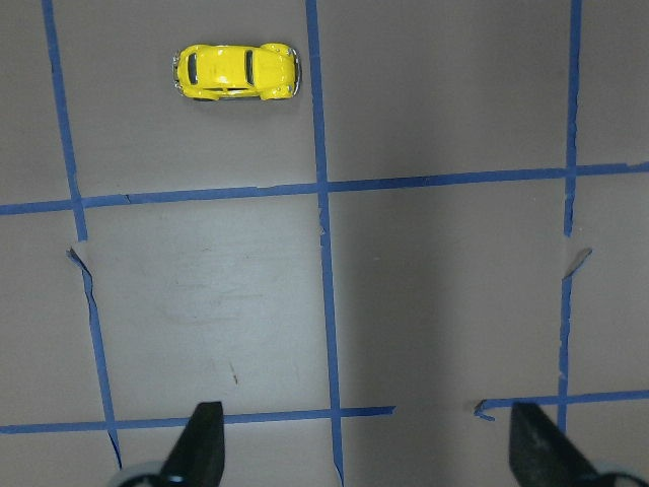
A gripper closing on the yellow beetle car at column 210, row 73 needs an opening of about 0.04 meters.
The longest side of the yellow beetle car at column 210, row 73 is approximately 0.11 meters.
